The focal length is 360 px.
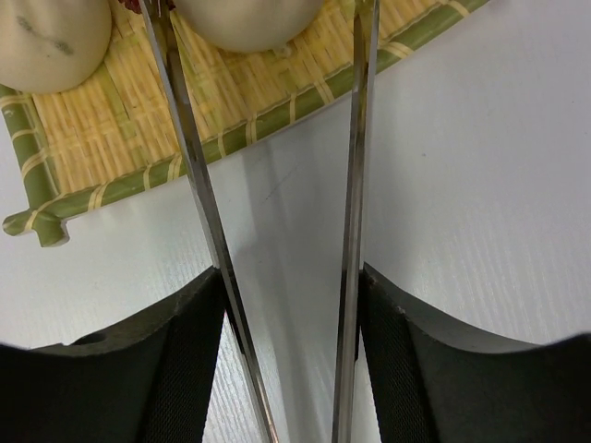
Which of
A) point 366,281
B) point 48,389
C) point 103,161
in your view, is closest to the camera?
point 48,389

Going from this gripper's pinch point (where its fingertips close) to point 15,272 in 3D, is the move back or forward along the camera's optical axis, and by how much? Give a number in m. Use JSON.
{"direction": "forward", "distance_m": 0.020}

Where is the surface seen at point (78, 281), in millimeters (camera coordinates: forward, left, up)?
(166, 100, -28)

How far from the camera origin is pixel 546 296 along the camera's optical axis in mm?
147

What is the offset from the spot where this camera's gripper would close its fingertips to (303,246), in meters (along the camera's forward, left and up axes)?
(0.007, -0.006, 0.010)

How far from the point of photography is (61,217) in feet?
0.46

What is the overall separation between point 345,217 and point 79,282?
125 millimetres

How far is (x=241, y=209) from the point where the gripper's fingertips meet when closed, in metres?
0.04

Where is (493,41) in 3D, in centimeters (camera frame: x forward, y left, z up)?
(14.5, -8.1, 7.3)

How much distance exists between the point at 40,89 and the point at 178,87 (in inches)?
2.14

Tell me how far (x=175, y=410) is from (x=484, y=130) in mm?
148

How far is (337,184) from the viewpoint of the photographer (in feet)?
0.50

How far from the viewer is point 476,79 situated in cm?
14.6

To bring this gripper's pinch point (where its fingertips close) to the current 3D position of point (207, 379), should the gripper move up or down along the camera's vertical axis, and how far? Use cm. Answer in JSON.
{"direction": "down", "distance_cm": 3.0}

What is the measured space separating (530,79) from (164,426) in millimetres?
174

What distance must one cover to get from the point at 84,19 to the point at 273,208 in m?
0.10

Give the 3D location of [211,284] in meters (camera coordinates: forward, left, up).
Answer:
(0.122, 0.028, -0.021)

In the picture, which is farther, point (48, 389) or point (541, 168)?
point (541, 168)

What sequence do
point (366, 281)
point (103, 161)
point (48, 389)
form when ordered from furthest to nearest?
point (103, 161), point (366, 281), point (48, 389)

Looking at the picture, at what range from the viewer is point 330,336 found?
0.511ft

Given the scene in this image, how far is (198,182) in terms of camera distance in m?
0.15

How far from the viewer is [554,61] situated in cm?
14.3

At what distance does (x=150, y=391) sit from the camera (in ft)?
0.23

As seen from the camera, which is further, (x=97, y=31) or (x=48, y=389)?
(x=97, y=31)

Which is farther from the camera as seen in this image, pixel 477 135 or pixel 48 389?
pixel 477 135

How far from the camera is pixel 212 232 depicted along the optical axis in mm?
159

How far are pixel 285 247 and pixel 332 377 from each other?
0.06 metres
